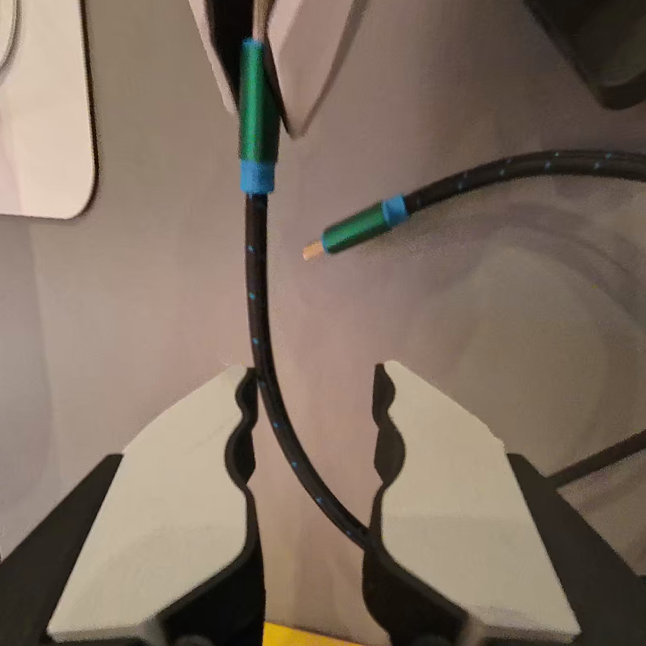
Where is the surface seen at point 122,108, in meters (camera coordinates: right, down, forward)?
(-0.103, -0.105, 0.256)

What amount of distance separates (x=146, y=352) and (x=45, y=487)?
0.181m

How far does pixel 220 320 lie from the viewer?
0.246 meters

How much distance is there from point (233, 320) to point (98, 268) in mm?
101

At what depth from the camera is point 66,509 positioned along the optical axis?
7.4 centimetres

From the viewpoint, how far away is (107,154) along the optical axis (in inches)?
10.45

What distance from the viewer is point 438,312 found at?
0.639ft

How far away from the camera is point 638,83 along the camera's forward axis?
14.1 cm

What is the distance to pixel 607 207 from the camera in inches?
6.55

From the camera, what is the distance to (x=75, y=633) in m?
0.054

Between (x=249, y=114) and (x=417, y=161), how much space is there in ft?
0.289

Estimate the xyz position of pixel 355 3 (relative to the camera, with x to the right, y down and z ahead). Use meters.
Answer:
(0.007, -0.065, 0.110)

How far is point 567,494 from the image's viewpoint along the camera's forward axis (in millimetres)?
178

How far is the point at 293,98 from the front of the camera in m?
0.125

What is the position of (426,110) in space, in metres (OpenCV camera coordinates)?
(0.039, -0.077, 0.190)
